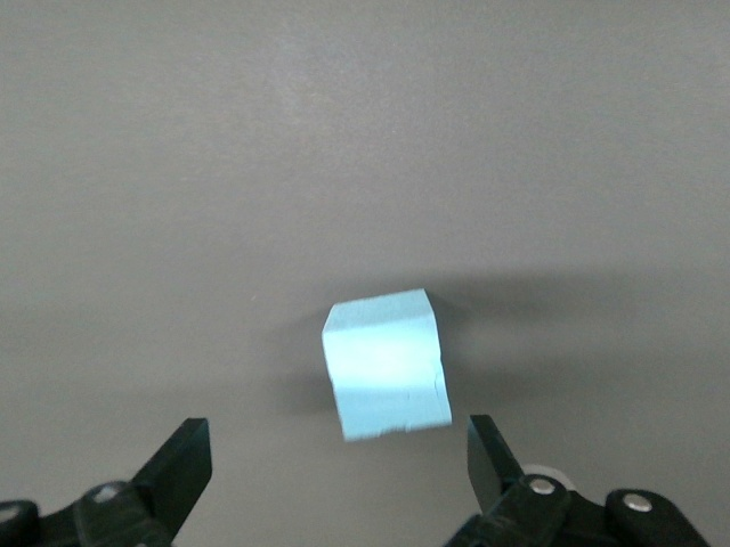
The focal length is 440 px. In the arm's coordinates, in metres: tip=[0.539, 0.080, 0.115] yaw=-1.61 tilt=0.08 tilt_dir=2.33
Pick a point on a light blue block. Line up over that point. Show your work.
Light blue block: at (381, 339)
Going straight down, the gripper lands at: (354, 386)
Error right in the picture ~ 0.014 m
Error up in the picture ~ 0.025 m
Picture right, in the arm's axes = (cos(yaw), sin(yaw)) = (cos(-1.61), sin(-1.61)) = (-0.039, -0.999)
Picture up, in the arm's axes = (-sin(yaw), cos(yaw)) = (0.999, -0.039)
Move = error right * picture right + error up * picture up = 0.014 * (-0.039, -0.999) + 0.025 * (0.999, -0.039) = (0.024, -0.015) m
Goal = tip + move = (0.539, 0.080) + (0.024, -0.015) = (0.563, 0.065) m
Length of the move = sqrt(0.024**2 + (-0.015)**2) = 0.028 m
Lined up to begin with (within 0.02 m)? 0.028 >= 0.02, so no
